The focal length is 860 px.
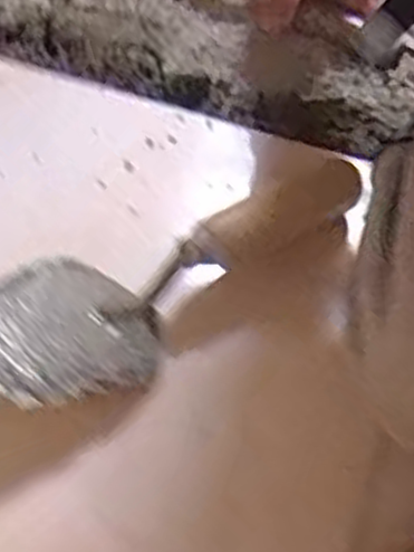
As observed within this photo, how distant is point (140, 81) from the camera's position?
0.680m

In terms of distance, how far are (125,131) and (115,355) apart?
211mm

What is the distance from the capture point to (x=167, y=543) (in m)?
0.400

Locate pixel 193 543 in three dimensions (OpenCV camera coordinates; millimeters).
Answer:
(-7, 125, 400)

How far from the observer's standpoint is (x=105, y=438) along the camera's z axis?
17.01 inches

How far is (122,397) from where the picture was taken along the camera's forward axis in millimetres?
446

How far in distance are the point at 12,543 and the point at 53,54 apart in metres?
0.435

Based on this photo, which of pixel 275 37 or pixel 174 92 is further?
pixel 275 37

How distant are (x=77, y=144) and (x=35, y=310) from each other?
181mm

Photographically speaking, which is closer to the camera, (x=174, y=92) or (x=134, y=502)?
(x=134, y=502)

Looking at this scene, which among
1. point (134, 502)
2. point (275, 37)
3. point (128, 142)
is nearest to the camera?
point (134, 502)

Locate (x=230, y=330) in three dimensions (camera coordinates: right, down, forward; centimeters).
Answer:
(1.2, 3.0, 47.8)

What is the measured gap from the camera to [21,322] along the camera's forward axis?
428 mm

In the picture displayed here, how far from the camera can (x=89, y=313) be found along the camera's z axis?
452 mm

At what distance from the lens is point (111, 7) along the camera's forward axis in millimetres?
774

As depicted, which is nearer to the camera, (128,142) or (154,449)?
(154,449)

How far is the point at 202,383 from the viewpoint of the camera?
0.455 meters

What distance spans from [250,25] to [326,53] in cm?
7.5

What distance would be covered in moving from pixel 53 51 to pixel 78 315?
329 millimetres

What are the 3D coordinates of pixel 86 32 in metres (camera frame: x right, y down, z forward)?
(-0.103, -0.207, 0.729)

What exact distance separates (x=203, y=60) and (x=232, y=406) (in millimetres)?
385

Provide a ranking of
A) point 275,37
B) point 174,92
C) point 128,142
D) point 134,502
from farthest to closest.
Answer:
point 275,37
point 174,92
point 128,142
point 134,502

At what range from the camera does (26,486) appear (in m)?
0.409
